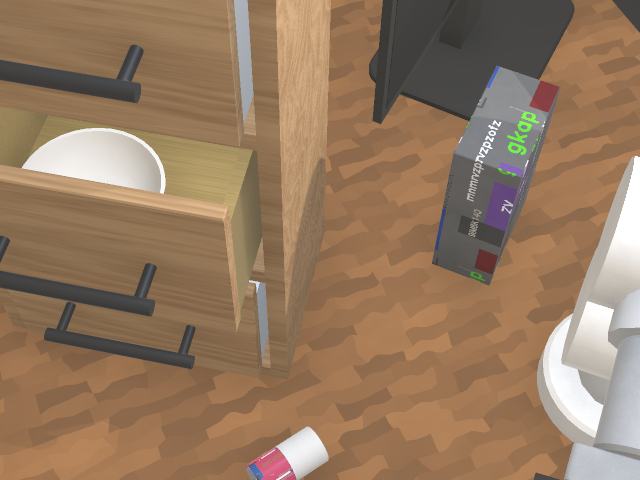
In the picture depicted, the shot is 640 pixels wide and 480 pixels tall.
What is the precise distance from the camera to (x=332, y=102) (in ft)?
3.502

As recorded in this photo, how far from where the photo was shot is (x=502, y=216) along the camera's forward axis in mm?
854

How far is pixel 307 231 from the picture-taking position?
0.836m

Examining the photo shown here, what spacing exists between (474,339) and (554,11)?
0.427 meters

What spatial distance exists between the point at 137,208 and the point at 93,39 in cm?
10.7

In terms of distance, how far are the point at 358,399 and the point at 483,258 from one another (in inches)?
6.72

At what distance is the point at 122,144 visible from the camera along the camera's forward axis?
2.552 feet

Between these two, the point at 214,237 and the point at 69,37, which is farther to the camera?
the point at 214,237

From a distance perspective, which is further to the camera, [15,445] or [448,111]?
[448,111]

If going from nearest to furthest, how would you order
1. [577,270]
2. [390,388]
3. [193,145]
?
[193,145], [390,388], [577,270]

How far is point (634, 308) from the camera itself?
636 millimetres

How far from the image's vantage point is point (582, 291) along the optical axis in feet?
2.707

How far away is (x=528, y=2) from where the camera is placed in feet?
3.740

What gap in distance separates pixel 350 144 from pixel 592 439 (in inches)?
15.10

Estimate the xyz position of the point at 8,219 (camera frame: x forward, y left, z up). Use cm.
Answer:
(65.2, 20.1, 1.3)

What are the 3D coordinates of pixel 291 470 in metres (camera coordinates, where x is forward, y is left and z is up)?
(0.814, 0.023, -0.185)

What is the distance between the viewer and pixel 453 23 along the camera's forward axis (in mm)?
1074
